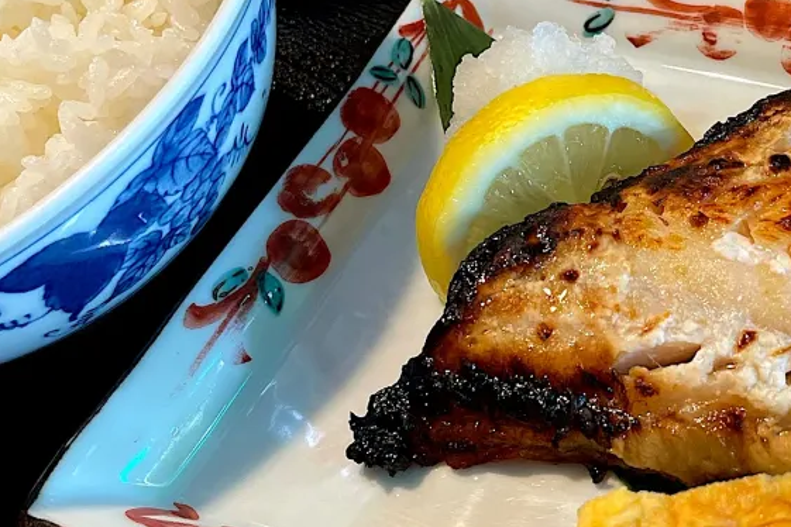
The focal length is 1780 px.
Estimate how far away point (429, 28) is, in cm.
38.1
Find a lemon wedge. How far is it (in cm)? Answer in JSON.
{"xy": [536, 158], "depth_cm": 34.8}
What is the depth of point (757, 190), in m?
0.32
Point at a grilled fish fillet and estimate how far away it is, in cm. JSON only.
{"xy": [771, 314], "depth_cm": 31.1}
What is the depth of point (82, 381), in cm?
35.3
